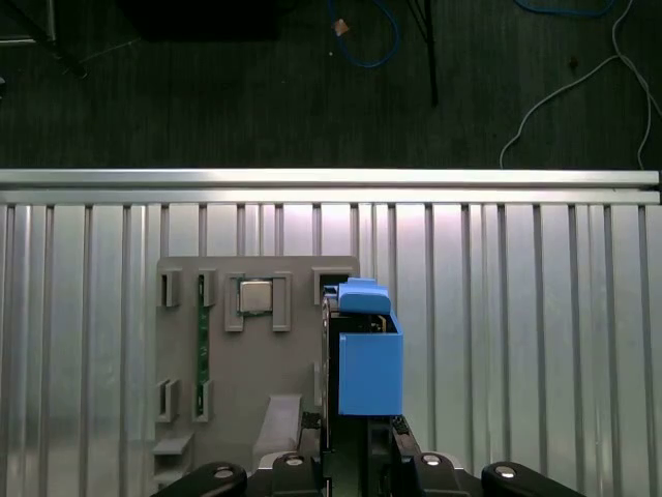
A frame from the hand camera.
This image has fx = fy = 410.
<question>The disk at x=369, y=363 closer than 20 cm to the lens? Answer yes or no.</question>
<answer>Yes.</answer>
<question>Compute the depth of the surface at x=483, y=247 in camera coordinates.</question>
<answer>43.8 cm.</answer>
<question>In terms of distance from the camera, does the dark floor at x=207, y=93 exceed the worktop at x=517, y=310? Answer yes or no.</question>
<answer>Yes.</answer>
